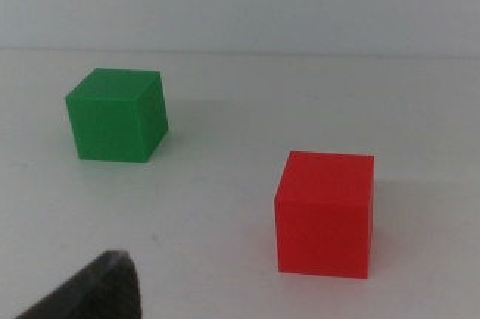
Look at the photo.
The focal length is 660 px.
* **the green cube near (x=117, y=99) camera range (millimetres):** 457
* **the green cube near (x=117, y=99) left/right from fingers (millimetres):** left: 139
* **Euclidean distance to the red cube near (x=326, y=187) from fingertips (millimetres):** 239
